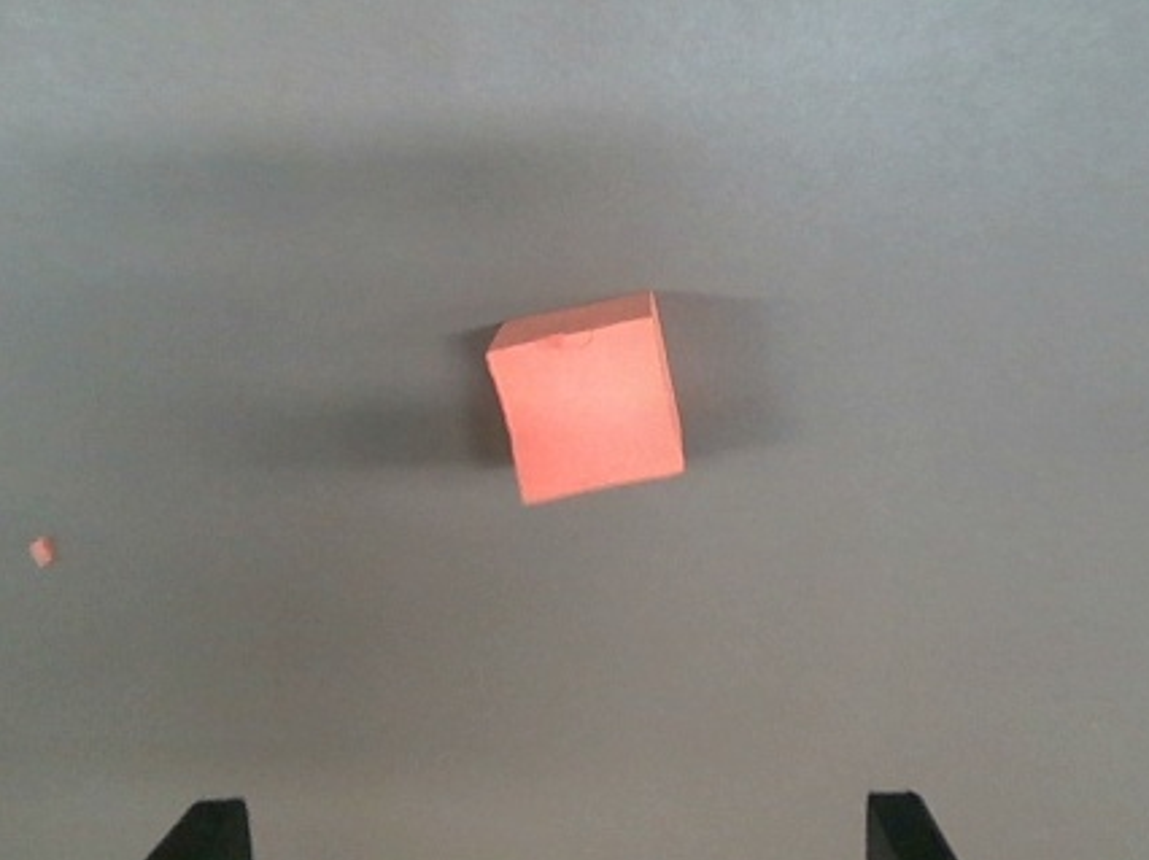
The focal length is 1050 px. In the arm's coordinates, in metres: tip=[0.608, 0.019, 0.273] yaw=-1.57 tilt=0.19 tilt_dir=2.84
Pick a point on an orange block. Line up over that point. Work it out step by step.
Orange block: pixel (583, 373)
Going straight down, the gripper lands at: (628, 417)
Gap right in the image ≈ -0.016 m
Gap up in the image ≈ 0.016 m
Image right, in the arm's axes = (cos(yaw), sin(yaw)) = (cos(-1.57), sin(-1.57)) = (0.001, -1.000)
Image up, in the arm's axes = (-sin(yaw), cos(yaw)) = (1.000, 0.001)
Move = gap right × image right + gap up × image up = -0.016 × (0.001, -1.000) + 0.016 × (1.000, 0.001) = (0.016, 0.016) m
Goal = tip + move = (0.608, 0.019) + (0.016, 0.016) = (0.624, 0.035) m
Distance to move = √(0.016² + 0.016²) = 0.023 m
Lined up before moving (within 0.02 m)? 0.023 ≥ 0.02, so no
